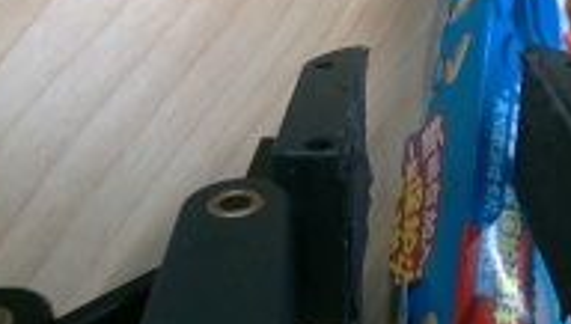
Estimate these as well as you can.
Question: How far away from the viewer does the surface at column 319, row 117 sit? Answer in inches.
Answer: 3 inches

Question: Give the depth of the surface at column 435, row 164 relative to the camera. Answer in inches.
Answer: 5 inches

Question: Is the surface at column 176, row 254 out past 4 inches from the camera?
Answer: no

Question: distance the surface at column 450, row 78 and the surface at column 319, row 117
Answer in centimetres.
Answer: 5 centimetres

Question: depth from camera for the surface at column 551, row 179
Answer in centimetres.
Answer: 8 centimetres

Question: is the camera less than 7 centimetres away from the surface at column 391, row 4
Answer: no

